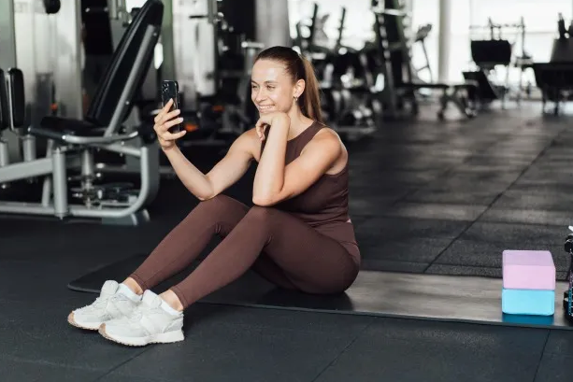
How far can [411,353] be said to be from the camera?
198 cm

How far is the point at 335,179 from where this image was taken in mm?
2293

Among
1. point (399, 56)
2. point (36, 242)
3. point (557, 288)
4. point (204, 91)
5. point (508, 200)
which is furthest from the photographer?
point (399, 56)

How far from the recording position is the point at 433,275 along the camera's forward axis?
8.95 feet

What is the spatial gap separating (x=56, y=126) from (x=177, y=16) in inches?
128

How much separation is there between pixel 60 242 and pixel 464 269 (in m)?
1.58

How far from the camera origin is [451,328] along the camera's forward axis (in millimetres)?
2170

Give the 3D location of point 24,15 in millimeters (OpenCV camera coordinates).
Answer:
(-1503, -1009, 4961)

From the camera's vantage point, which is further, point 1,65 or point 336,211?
point 1,65

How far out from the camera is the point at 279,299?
2.43 meters

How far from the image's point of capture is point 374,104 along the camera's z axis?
11.0 meters

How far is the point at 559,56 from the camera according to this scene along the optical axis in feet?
36.5

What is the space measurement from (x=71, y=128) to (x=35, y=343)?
5.95 feet

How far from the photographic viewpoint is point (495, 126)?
8.72 metres

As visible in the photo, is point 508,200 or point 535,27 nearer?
point 508,200

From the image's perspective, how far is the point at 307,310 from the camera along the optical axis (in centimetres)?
232

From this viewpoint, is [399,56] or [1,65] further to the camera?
[399,56]

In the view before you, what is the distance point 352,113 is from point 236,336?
231 inches

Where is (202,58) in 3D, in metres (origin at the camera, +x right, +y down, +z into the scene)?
(-0.65, -1.02, 6.65)

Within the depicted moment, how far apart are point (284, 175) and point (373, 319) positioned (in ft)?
1.48

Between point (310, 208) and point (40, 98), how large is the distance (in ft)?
10.5

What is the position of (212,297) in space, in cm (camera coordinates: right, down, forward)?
(-21, 31, 247)

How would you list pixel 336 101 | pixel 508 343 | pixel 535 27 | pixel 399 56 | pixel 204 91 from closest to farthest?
pixel 508 343 → pixel 204 91 → pixel 336 101 → pixel 399 56 → pixel 535 27
